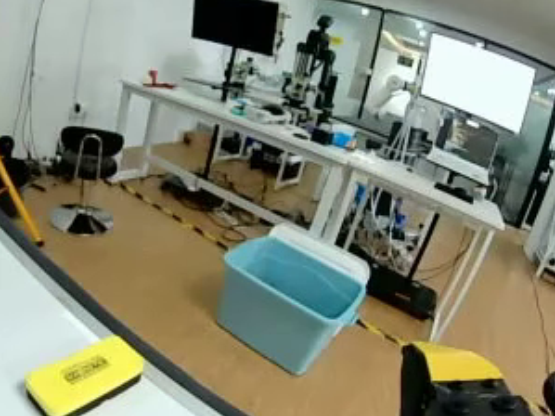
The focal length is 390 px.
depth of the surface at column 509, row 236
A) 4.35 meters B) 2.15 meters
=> A) 4.35 meters
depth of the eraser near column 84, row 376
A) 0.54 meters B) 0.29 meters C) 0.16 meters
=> B) 0.29 meters
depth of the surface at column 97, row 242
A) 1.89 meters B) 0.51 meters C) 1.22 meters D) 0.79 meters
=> A) 1.89 meters
